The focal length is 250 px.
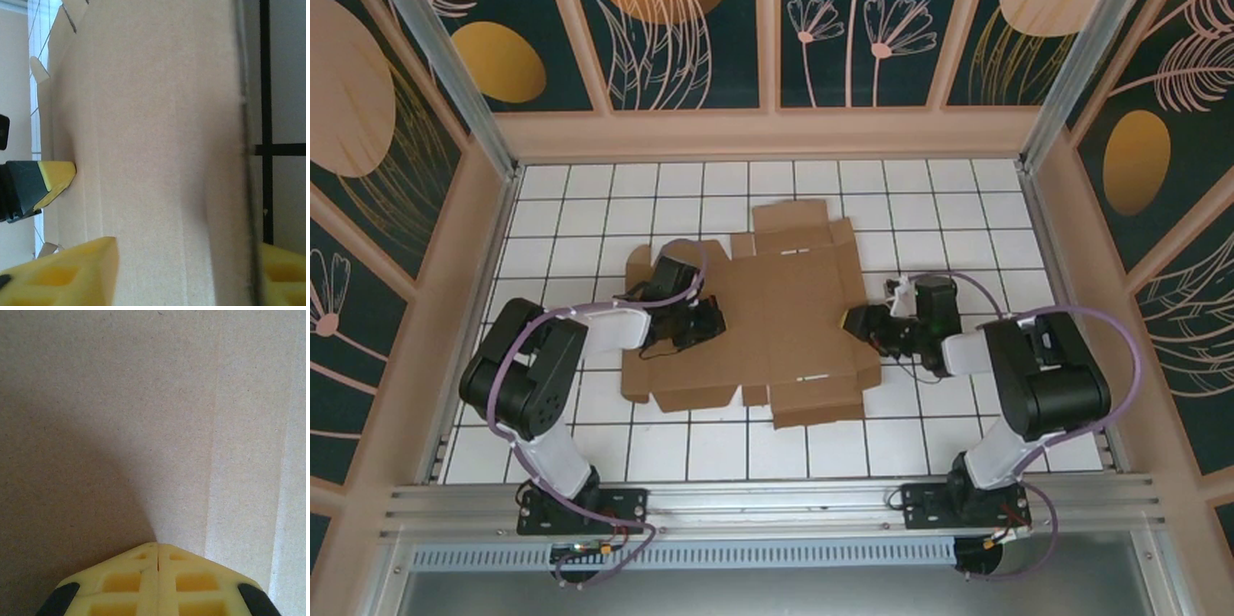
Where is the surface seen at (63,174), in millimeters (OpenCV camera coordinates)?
(-100, 24, 286)

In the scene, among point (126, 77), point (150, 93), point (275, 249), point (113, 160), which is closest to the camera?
point (275, 249)

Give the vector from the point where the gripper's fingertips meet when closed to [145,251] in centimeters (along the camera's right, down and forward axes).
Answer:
(-1.1, 2.8, 6.8)

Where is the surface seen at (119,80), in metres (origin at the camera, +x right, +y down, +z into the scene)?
(-0.025, -0.054, 0.189)

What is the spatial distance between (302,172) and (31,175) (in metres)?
0.26

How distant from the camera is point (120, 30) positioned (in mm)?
185

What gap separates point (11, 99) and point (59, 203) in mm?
459

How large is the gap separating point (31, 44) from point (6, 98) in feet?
0.56

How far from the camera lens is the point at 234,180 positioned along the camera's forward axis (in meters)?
0.10

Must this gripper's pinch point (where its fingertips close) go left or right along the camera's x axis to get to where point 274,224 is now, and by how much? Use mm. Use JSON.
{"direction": "right", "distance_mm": 36}

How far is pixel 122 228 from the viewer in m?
0.19

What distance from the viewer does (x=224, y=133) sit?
3.96 inches

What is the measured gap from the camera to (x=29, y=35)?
2.201 ft

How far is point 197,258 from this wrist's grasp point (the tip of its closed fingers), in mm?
32

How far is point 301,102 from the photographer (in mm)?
75

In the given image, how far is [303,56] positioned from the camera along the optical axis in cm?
7.4

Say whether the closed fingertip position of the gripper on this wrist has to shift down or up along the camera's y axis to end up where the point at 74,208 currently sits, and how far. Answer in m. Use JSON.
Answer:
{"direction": "down", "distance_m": 0.034}

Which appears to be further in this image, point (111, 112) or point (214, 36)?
point (111, 112)

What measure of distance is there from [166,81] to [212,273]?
9.7 cm

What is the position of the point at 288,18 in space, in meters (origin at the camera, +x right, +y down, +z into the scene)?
(0.043, -0.043, 0.078)

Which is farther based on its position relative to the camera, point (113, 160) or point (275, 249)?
point (113, 160)

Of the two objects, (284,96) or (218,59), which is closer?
(284,96)

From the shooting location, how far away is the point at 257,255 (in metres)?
0.07

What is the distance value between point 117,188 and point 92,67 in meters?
0.12

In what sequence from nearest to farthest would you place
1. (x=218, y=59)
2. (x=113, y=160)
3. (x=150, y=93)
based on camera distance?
1. (x=218, y=59)
2. (x=150, y=93)
3. (x=113, y=160)

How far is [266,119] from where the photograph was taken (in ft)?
0.28
